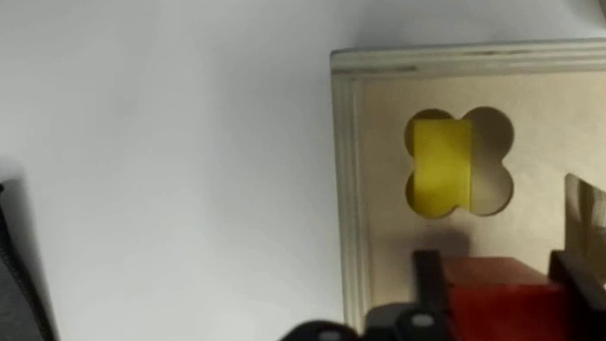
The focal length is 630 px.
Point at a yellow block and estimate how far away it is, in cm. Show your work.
Location: (443, 135)
Edge pixels: (441, 119), (441, 216)
Size in the image = 216 - 119 = 97 px
Real size ≈ 3.3 cm
Distance from the camera = focal length · real size / size in the image = 630 · 3.3 / 97 = 21.4 cm
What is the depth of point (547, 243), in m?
0.22
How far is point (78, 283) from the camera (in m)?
0.35
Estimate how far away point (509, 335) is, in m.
0.15
